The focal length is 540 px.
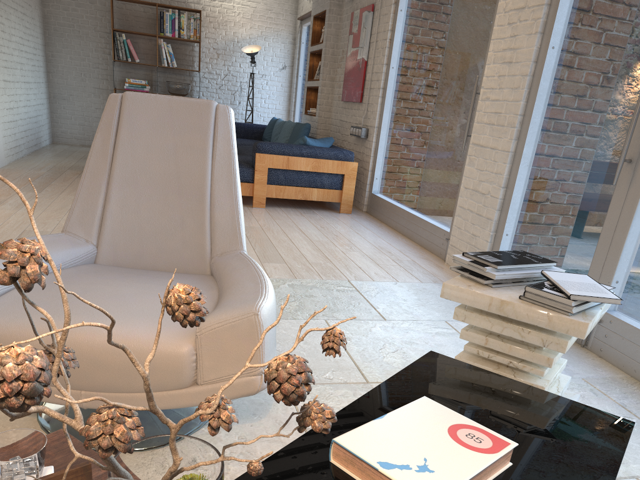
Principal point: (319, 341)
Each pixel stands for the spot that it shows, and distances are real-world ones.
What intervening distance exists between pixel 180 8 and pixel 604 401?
28.8 ft

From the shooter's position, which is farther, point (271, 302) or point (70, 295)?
point (70, 295)

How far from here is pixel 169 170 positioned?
6.46 feet

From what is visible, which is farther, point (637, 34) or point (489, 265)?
point (637, 34)

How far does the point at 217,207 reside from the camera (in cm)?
196

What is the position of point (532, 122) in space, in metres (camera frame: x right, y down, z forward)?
(1.31, -1.35, 3.34)

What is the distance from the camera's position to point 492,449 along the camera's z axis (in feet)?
3.77

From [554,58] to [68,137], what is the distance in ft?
26.9

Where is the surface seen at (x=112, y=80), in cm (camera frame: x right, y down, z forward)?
(-336, -424, 884)

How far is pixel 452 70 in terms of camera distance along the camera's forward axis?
4366 mm

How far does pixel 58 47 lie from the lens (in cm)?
848

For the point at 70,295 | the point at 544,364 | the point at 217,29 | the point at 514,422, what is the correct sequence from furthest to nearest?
the point at 217,29
the point at 544,364
the point at 70,295
the point at 514,422

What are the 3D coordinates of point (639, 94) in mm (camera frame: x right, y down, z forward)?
(1551, -1200, 2648)

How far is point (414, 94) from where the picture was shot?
5.04m

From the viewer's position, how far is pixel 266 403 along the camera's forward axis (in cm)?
201

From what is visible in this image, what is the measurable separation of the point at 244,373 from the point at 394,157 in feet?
15.0

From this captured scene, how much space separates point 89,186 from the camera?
6.44ft

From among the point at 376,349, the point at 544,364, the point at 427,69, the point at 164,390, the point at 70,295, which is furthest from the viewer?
the point at 427,69

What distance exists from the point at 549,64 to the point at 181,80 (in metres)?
7.43

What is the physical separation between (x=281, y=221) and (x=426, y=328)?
2597 millimetres

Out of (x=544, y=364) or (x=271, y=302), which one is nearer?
(x=271, y=302)

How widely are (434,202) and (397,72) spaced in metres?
1.67

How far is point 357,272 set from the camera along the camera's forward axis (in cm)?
377
